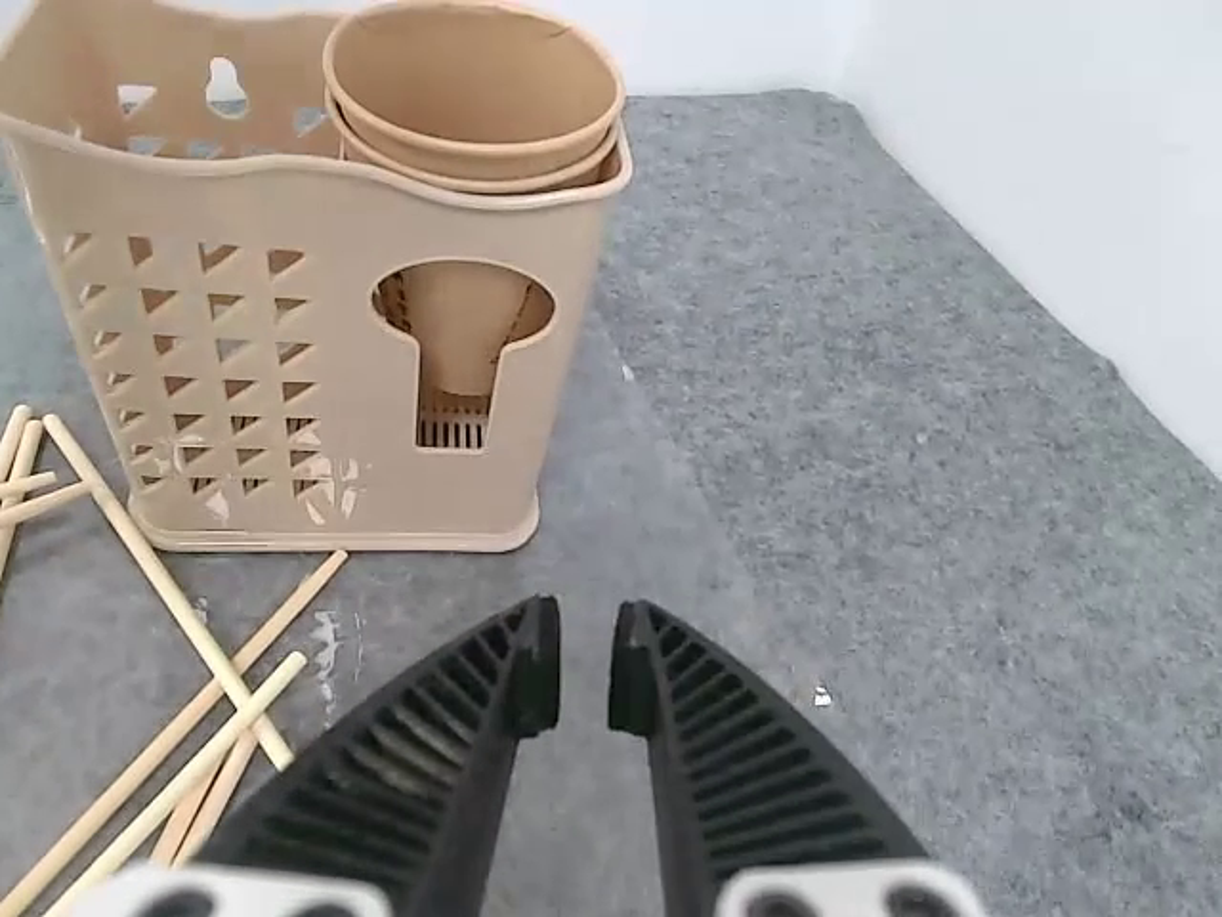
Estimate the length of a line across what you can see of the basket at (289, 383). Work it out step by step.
Physical size ≈ 13.8 cm
Edges: (50, 275), (594, 275)
Apparent size = 594 − 50 = 544 px
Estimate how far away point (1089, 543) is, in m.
0.420
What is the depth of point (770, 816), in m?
0.087
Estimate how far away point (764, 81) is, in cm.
64.0
